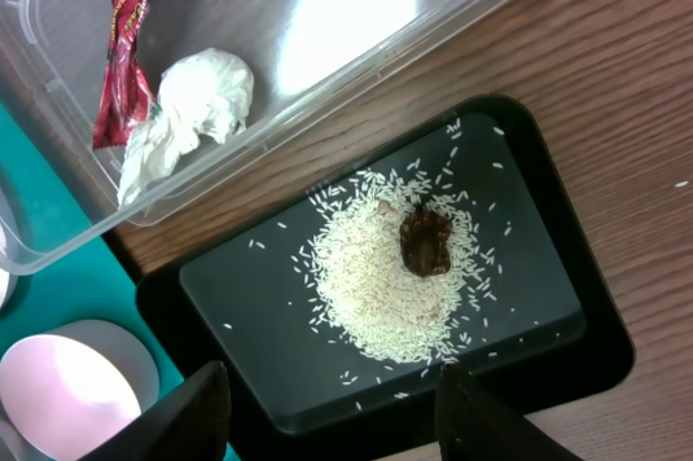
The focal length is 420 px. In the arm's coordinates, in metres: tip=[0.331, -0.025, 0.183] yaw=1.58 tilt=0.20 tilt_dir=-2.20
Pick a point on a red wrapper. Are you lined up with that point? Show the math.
Red wrapper: pixel (128, 99)
Where the gripper would land: (378, 198)
Offset right in the image ≈ -0.153 m
Offset up in the image ≈ 0.061 m
Image right, in the arm's axes = (cos(yaw), sin(yaw)) = (cos(1.58), sin(1.58)) = (-0.009, 1.000)
Image up, in the arm's axes = (-sin(yaw), cos(yaw)) = (-1.000, -0.009)
Move = offset right × image right + offset up × image up = -0.153 × (-0.009, 1.000) + 0.061 × (-1.000, -0.009) = (-0.060, -0.154) m
Target = tip + move = (0.331, -0.025) + (-0.060, -0.154) = (0.271, -0.179) m
Length of the move = √((-0.060)² + (-0.154)²) = 0.165 m
Lined up (within 0.02 m)? 0.165 ≥ 0.02, so no
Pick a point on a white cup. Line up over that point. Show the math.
White cup: pixel (77, 371)
Where the gripper would land: (378, 198)
Offset right in the image ≈ -0.244 m
Offset up in the image ≈ -0.155 m
Image right, in the arm's axes = (cos(yaw), sin(yaw)) = (cos(1.58), sin(1.58)) = (-0.009, 1.000)
Image up, in the arm's axes = (-sin(yaw), cos(yaw)) = (-1.000, -0.009)
Move = offset right × image right + offset up × image up = -0.244 × (-0.009, 1.000) + (-0.155) × (-1.000, -0.009) = (0.157, -0.243) m
Target = tip + move = (0.331, -0.025) + (0.157, -0.243) = (0.488, -0.268) m
Length of the move = √(0.157² + (-0.243)²) = 0.289 m
Lined up before the move (within 0.02 m)? 0.289 ≥ 0.02, so no
